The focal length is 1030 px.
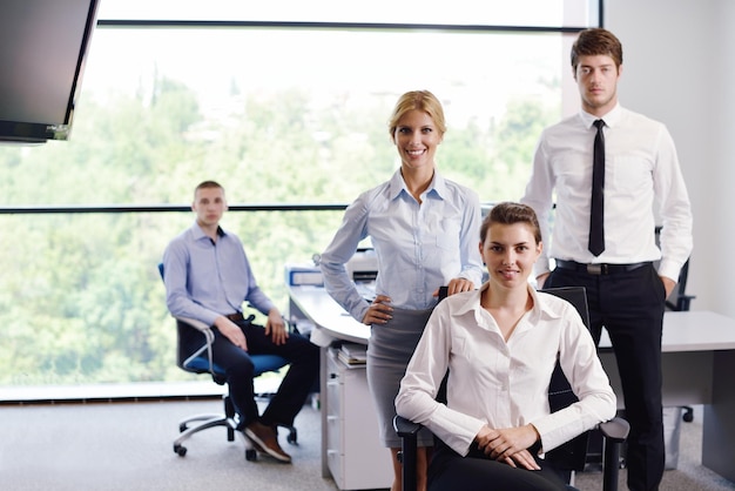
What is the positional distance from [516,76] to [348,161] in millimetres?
1158

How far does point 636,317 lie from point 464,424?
986mm

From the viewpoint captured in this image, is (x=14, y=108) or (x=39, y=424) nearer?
(x=14, y=108)

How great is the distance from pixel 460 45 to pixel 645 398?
3200 millimetres

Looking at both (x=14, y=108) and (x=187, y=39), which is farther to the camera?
(x=187, y=39)

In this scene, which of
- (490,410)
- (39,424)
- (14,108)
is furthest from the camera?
(39,424)

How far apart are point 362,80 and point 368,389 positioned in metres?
2.54

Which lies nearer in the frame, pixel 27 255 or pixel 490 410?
pixel 490 410

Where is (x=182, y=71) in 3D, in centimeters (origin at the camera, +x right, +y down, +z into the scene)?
(-106, -100, 588)

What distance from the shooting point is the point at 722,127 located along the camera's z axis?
6004mm

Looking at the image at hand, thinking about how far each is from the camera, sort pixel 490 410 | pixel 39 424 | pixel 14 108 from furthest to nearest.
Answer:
1. pixel 39 424
2. pixel 490 410
3. pixel 14 108

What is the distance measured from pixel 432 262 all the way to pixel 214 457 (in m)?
2.07

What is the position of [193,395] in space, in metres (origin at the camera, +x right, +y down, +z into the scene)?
(-0.99, 0.85, 5.85)

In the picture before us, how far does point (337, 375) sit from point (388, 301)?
3.55ft

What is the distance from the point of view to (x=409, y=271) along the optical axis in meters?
3.12

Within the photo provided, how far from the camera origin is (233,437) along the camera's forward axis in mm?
4891

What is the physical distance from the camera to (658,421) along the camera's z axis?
3.52 meters

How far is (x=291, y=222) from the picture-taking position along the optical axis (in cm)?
604

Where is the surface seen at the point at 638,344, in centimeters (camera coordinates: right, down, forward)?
(90, 33, 343)

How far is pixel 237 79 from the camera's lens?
5.95 meters

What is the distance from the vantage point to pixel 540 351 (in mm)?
2809

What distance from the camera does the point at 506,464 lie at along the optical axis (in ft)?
8.67

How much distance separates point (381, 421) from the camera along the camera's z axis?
125 inches
